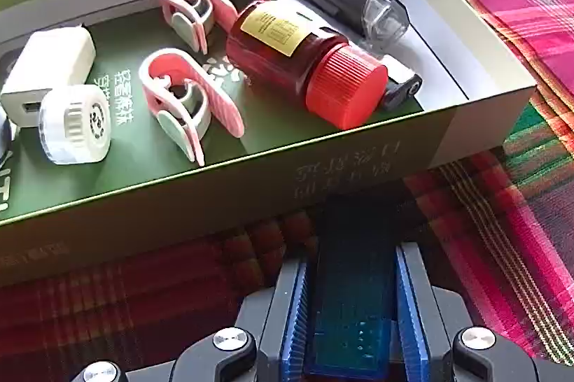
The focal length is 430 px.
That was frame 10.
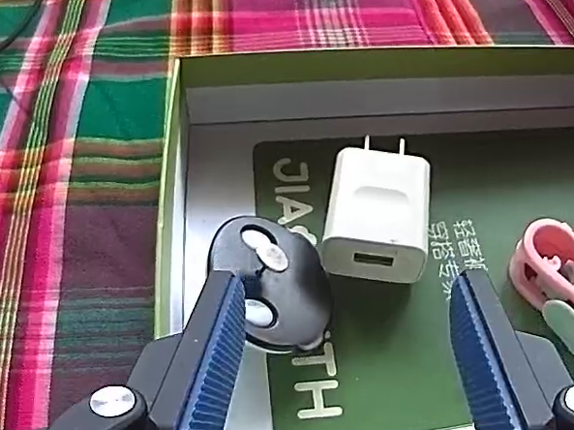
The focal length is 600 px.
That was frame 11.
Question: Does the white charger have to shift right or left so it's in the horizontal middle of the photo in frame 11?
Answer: Left

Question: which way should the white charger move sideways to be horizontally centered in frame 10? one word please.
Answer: Right

